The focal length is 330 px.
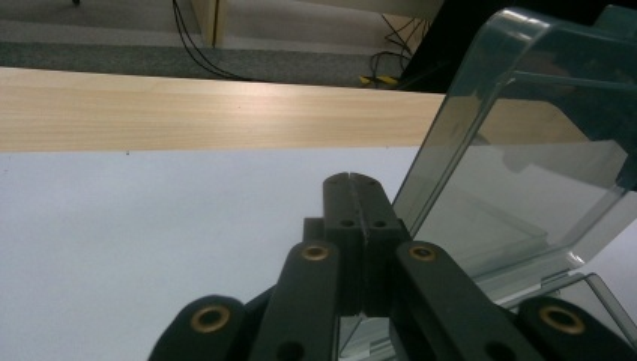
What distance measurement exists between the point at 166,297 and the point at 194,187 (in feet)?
0.225

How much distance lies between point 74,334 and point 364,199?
14.6 centimetres

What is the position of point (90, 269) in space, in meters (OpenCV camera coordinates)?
(-0.113, 0.044, 0.161)

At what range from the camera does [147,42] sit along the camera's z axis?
1.288 meters

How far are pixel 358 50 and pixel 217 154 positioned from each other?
5.733ft

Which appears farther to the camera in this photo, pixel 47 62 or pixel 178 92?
pixel 47 62

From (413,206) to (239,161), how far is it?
5.91 inches

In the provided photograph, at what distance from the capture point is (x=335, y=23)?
1889 mm

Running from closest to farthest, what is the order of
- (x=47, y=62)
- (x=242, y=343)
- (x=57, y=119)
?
(x=242, y=343), (x=57, y=119), (x=47, y=62)

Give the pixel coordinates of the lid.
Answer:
(526, 164)

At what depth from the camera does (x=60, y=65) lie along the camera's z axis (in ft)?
3.603

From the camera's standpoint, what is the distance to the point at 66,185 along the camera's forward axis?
0.591 ft

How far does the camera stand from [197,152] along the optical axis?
0.221m

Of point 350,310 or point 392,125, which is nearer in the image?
point 350,310

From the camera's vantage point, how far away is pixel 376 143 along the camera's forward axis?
0.326 metres

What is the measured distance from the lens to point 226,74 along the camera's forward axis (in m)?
1.337

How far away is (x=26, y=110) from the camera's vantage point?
0.225m

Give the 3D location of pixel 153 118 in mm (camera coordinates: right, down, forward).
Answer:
(-130, -50, 257)
